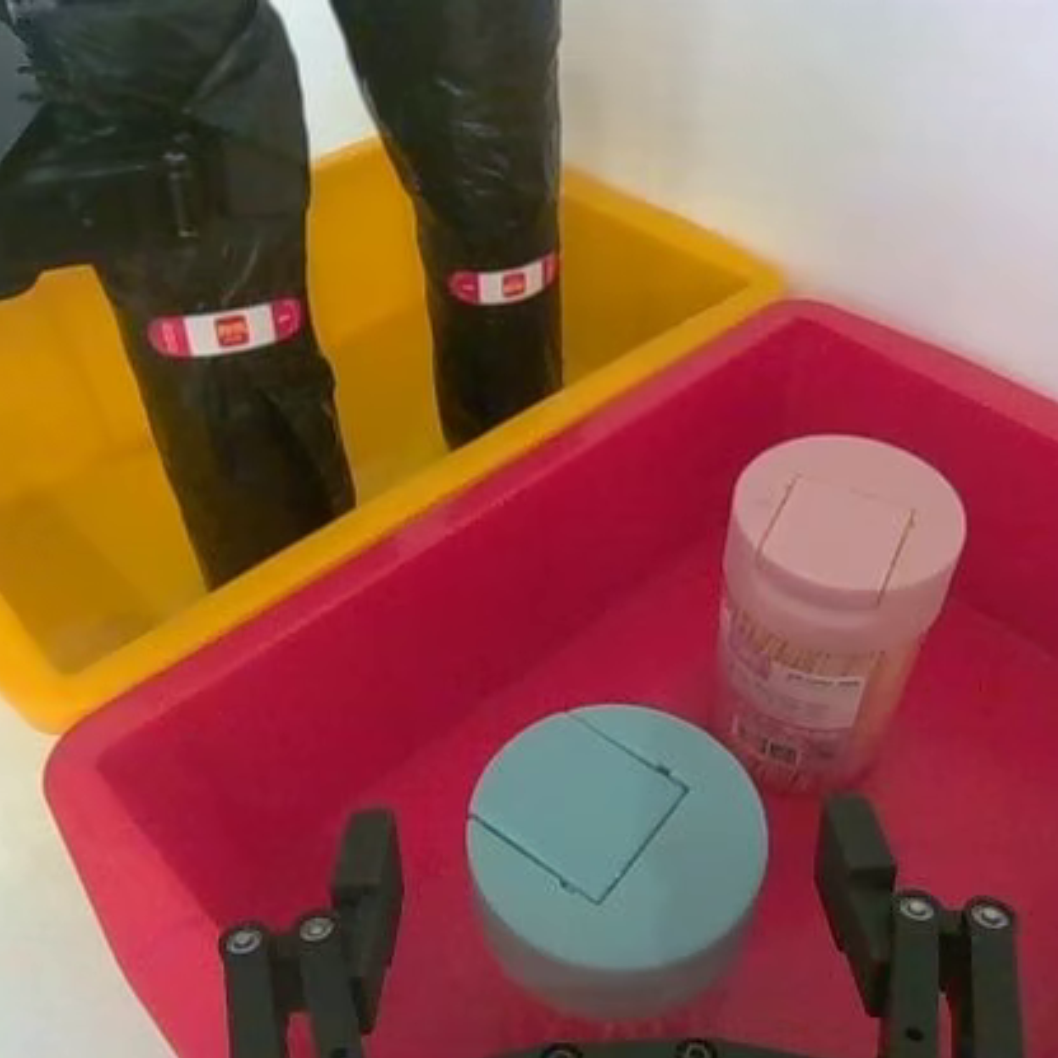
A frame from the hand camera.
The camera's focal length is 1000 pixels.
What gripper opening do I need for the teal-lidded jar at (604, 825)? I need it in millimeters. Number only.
47

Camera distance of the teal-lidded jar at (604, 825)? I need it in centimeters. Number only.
16

